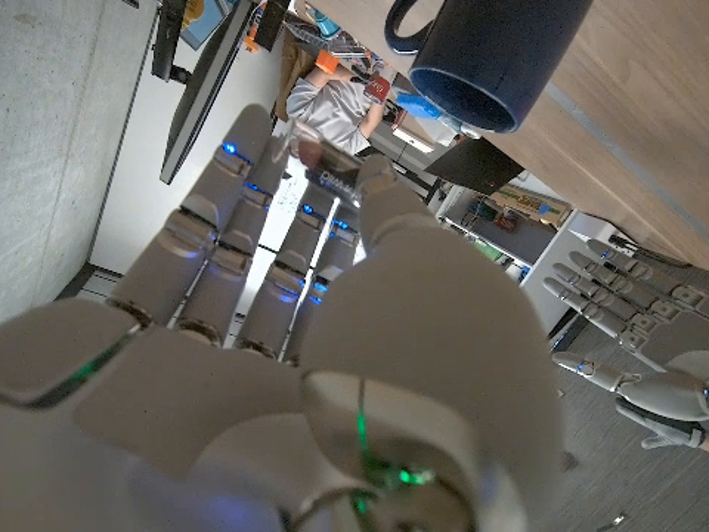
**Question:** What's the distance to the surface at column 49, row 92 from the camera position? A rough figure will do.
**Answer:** About 95 cm

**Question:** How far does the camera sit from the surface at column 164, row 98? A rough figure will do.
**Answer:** About 194 cm

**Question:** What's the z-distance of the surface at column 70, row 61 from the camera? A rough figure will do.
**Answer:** About 101 cm

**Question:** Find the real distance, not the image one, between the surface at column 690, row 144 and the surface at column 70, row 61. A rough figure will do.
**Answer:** About 155 cm

